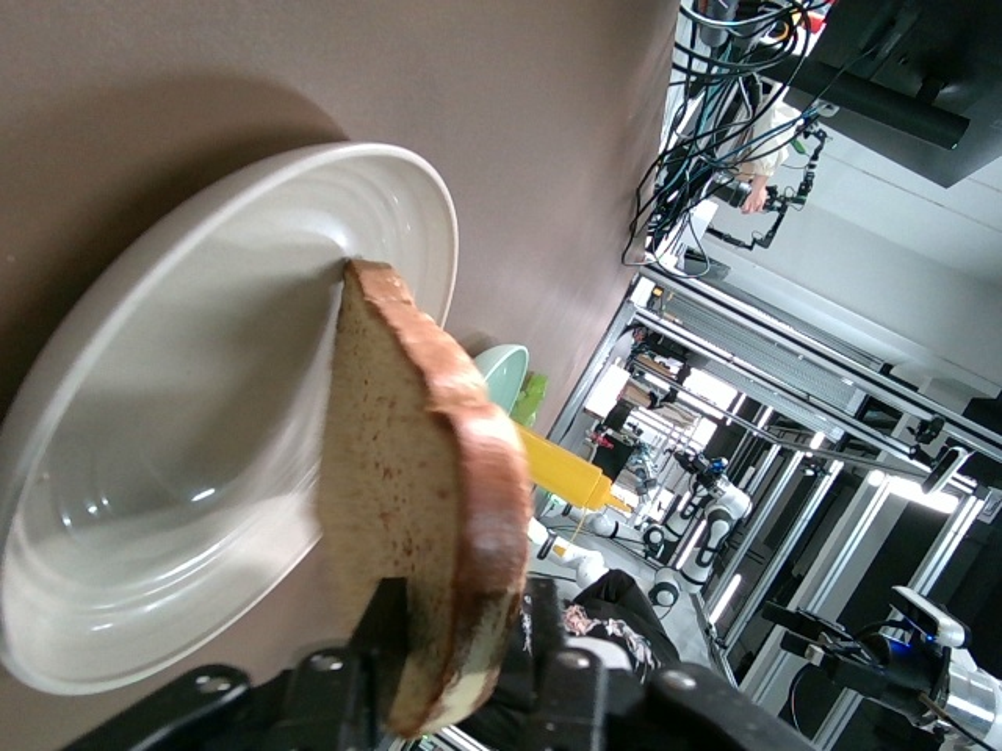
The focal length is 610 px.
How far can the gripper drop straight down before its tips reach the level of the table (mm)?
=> around 112 millimetres
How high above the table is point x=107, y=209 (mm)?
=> around 0 millimetres
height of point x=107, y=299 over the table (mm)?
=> around 19 millimetres
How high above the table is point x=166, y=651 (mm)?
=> around 26 millimetres
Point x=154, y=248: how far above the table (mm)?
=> around 18 millimetres
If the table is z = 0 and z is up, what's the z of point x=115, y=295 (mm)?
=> around 20 millimetres
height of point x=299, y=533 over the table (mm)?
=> around 21 millimetres
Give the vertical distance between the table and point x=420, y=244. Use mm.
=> around 18 millimetres
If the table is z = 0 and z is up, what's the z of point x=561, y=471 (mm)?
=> around 99 millimetres
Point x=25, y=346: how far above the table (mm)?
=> around 0 millimetres
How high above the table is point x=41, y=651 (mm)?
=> around 23 millimetres
